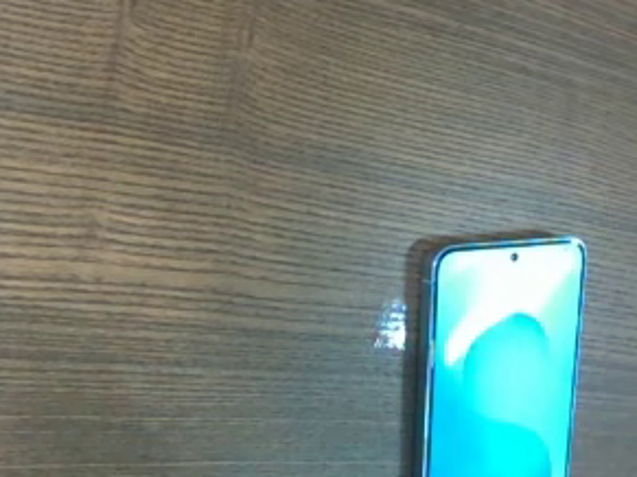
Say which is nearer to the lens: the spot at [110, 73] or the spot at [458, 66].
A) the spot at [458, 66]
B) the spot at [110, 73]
B
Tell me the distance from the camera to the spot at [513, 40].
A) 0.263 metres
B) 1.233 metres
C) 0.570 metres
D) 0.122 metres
A
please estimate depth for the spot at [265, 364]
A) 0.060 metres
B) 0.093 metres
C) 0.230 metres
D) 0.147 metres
C
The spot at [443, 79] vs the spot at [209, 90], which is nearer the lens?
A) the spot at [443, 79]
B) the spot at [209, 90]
B
